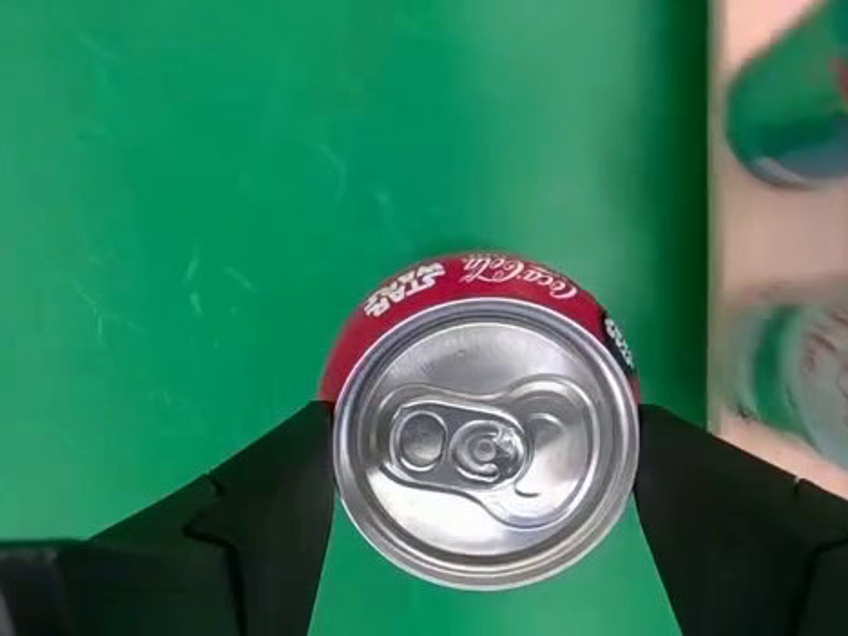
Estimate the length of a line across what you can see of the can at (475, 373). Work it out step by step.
Actual size ≈ 6.2 cm
Edges: (451, 255), (518, 584)
Size in pixels = sqrt((518 - 451)^2 + (584 - 255)^2) = 336 px
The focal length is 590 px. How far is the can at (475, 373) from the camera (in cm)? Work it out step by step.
Depth = focal length * actual size / size in pixels = 590 * 6.2 / 336 = 10.9 cm
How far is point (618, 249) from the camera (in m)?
0.254
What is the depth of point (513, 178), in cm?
25.7
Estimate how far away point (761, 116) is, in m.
0.197
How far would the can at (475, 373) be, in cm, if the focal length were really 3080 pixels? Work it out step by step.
Depth = focal length * actual size / size in pixels = 3080 * 6.2 / 336 = 56.8 cm
